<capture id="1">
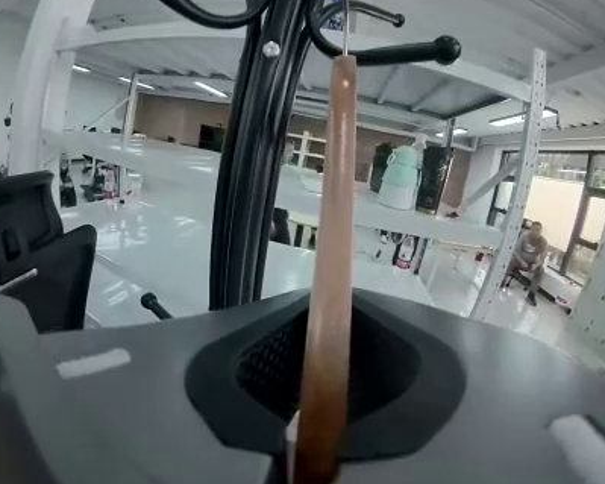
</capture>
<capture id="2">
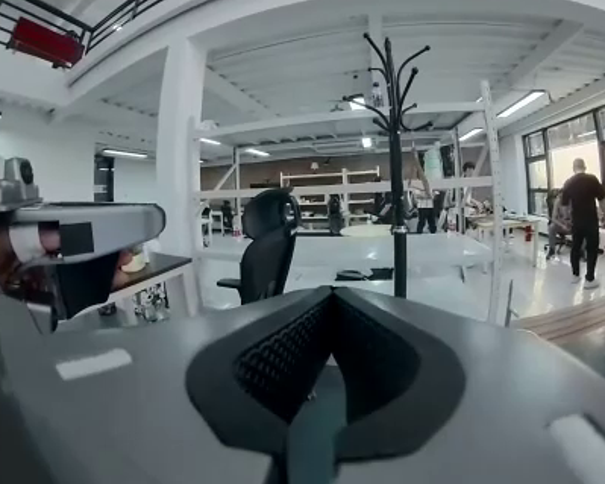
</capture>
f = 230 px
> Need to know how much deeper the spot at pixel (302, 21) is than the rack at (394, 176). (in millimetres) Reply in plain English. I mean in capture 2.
Relative to the rack at (394, 176), the spot at pixel (302, 21) is further back by 319 mm.
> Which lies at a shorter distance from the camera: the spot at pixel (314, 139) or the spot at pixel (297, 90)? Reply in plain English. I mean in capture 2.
Comparing how far the spot at pixel (314, 139) and the spot at pixel (297, 90) are from the camera, the nearer is the spot at pixel (314, 139).
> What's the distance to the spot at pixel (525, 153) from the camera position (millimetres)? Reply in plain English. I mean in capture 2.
The estimated depth of the spot at pixel (525, 153) from the camera is 2978 mm.
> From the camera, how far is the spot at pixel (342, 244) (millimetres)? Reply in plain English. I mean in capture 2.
Looking through the camera, the spot at pixel (342, 244) is about 1595 mm away.
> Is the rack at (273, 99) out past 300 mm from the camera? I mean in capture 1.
no
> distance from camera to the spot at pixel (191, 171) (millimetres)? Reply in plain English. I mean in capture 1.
The spot at pixel (191, 171) has a depth from the camera of 561 mm.
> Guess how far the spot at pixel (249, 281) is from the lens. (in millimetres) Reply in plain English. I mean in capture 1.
The depth of the spot at pixel (249, 281) is 206 mm.
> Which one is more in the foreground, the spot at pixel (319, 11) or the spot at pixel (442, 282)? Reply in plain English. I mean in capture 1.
Measured from the camera, the closer of the spot at pixel (319, 11) and the spot at pixel (442, 282) is the spot at pixel (319, 11).
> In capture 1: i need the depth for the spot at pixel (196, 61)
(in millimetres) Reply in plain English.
The scene depth at the spot at pixel (196, 61) is 716 mm.
